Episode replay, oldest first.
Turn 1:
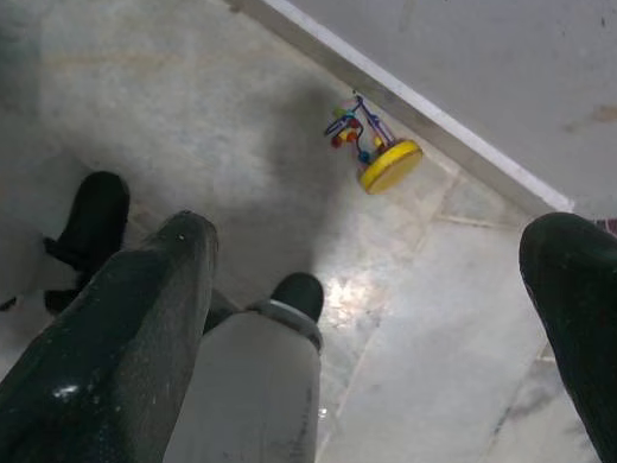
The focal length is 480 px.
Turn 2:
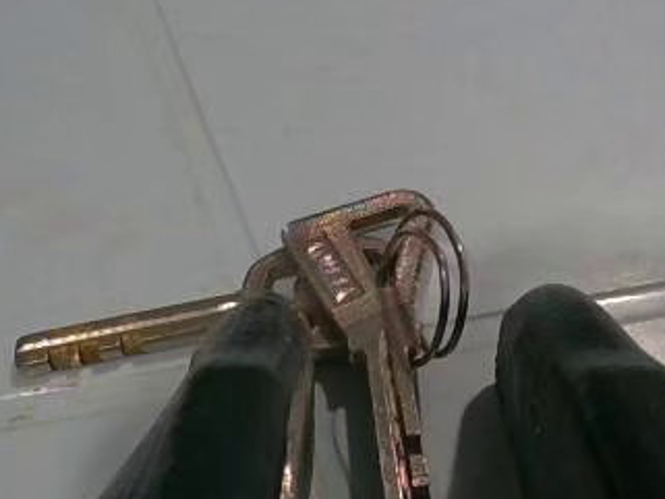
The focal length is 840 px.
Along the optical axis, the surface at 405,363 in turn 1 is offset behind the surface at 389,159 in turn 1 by 9.3 cm.
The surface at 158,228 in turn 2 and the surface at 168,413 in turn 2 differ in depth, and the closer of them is the surface at 168,413 in turn 2.
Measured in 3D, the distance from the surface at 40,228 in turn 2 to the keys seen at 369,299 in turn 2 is 5.6 cm.
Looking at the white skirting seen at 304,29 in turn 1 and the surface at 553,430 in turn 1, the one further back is the surface at 553,430 in turn 1.
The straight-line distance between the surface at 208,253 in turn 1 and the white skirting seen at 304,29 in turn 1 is 51.7 cm.
